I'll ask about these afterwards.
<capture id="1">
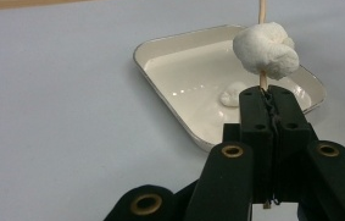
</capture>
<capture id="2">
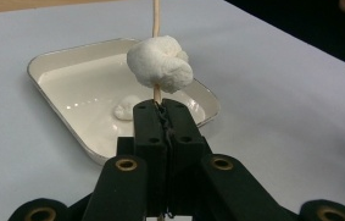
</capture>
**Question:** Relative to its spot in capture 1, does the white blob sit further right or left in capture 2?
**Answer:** left

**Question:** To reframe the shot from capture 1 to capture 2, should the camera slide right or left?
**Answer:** right

